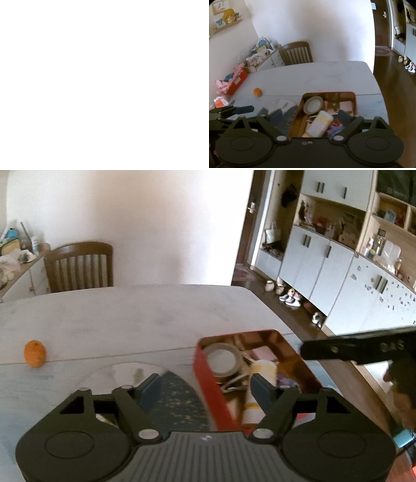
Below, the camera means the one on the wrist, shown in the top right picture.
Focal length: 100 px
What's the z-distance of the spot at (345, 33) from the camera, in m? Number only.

0.953

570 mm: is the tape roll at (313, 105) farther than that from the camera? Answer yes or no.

no

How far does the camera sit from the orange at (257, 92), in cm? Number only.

49.8

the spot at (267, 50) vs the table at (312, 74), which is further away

spot at (267, 50)

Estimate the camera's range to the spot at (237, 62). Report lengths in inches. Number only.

33.4

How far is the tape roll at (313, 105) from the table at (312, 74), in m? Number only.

0.242

